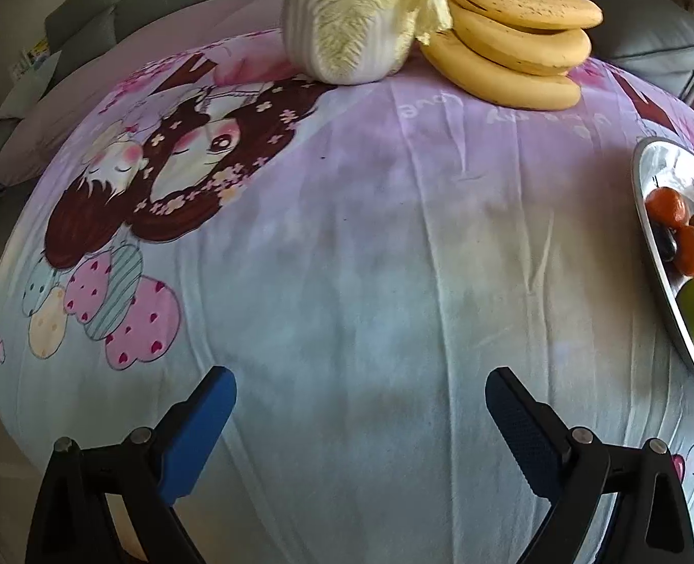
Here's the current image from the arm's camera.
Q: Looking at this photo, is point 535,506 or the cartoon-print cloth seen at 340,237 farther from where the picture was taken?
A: Farther: the cartoon-print cloth seen at 340,237
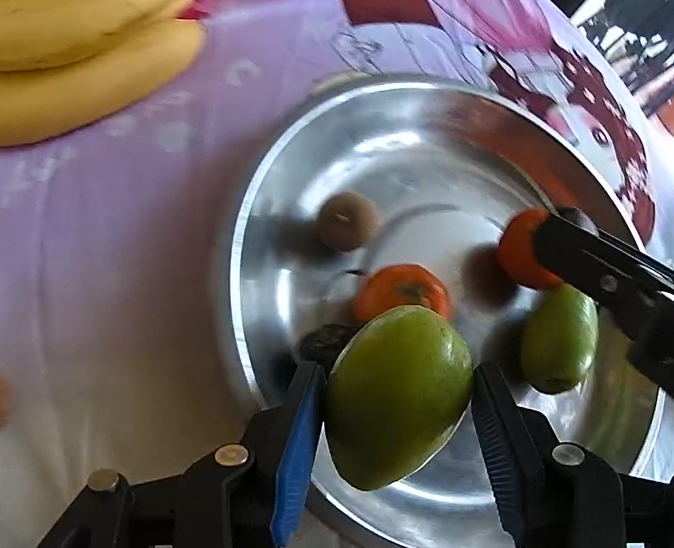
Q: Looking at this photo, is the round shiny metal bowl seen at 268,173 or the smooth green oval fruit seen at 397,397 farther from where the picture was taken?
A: Farther: the round shiny metal bowl
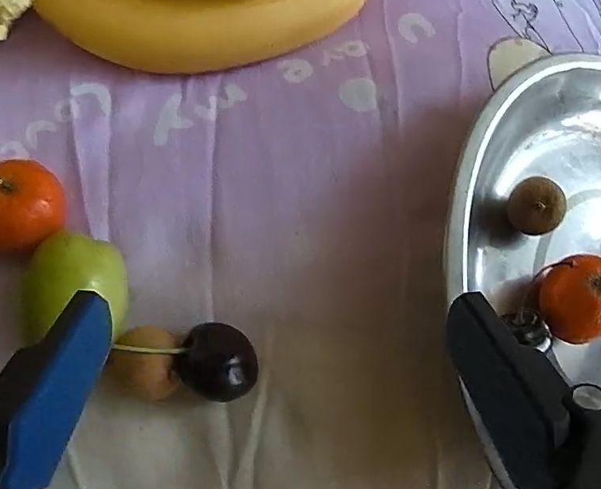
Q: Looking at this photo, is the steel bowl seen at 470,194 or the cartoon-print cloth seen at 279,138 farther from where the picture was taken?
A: Farther: the cartoon-print cloth
